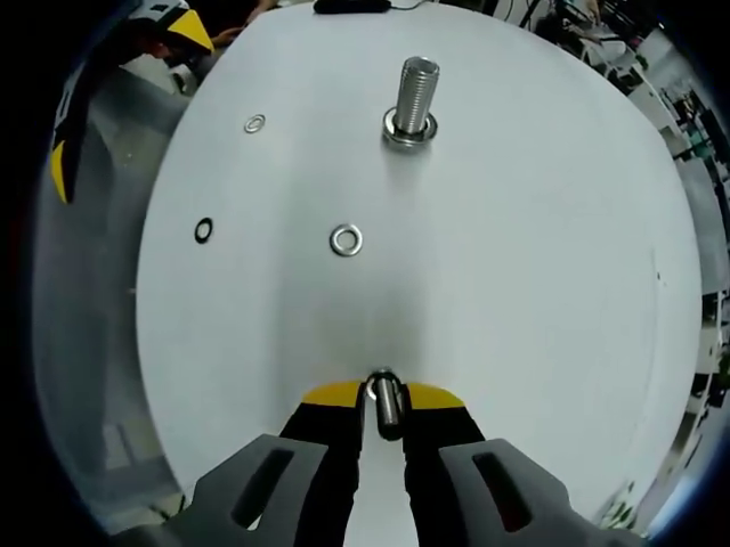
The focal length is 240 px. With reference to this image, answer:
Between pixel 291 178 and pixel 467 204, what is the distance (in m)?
0.115

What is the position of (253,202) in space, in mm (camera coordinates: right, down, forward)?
(-80, -51, 141)

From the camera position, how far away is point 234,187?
0.465ft

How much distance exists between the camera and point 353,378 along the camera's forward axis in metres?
0.130

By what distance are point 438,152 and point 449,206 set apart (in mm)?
42

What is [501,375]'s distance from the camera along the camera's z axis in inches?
5.18

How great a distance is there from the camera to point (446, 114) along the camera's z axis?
0.151m

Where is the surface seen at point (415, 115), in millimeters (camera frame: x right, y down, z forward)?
(24, -93, 114)

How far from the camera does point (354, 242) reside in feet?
0.455

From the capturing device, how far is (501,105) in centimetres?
15.5

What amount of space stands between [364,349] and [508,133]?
0.198 m

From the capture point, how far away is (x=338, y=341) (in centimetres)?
13.3

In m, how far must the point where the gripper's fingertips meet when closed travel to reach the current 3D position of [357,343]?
0.029

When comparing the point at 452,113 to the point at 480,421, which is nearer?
the point at 480,421

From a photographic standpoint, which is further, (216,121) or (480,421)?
(216,121)

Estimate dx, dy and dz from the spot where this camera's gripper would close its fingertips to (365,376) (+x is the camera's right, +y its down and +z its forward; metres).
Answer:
(-0.009, -0.006, 0.005)

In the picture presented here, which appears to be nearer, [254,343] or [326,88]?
[254,343]

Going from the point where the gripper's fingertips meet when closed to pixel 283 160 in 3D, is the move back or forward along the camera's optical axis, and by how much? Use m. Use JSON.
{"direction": "forward", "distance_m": 0.019}

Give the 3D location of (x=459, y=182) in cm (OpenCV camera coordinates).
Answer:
(5.6, -6.3, 14.4)

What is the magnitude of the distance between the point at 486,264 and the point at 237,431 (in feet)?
0.661

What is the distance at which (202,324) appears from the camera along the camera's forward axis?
0.432 ft

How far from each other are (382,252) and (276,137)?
0.388 feet

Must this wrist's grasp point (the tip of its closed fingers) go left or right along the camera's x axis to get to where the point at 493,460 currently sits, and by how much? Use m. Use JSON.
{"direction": "right", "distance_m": 0.029}

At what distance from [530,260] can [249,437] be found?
8.99 inches

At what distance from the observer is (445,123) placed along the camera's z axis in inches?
5.88
